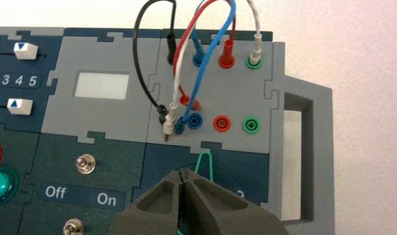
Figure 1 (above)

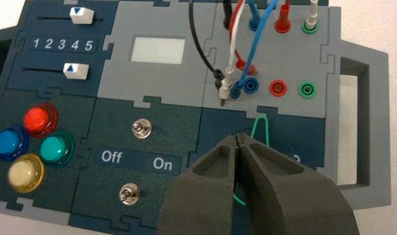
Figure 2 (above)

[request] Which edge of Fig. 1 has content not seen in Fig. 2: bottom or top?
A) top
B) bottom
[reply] A)
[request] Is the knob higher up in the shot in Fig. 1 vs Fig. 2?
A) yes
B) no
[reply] B)
